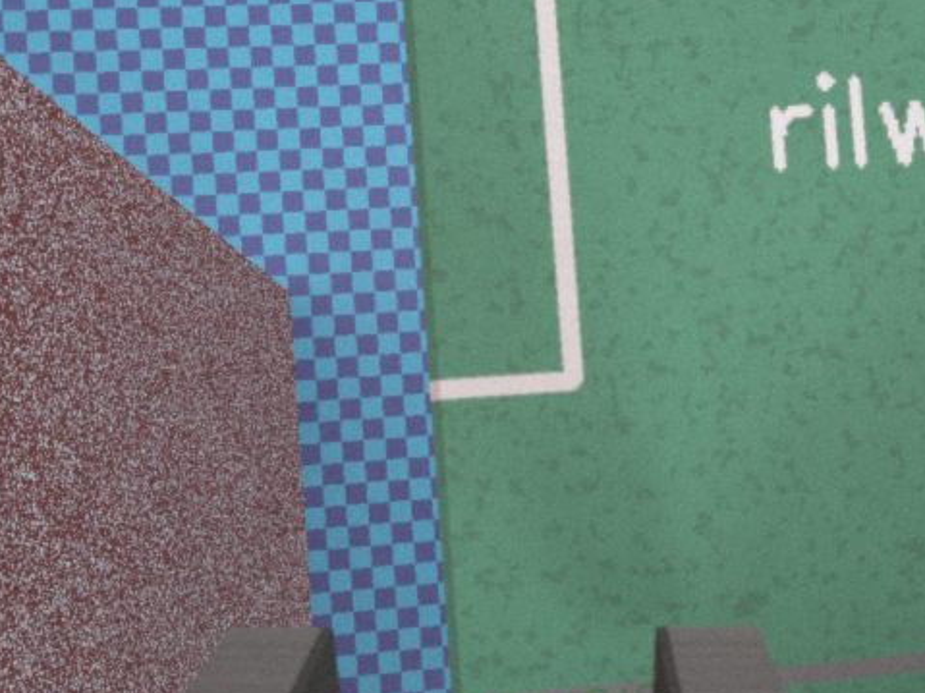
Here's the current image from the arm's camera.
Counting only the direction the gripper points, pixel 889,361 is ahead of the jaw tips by 4.2 centimeters.
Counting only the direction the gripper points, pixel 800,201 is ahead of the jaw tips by 5.3 centimeters.
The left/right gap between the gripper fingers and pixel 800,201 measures 5.5 centimeters right.
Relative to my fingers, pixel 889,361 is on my right.
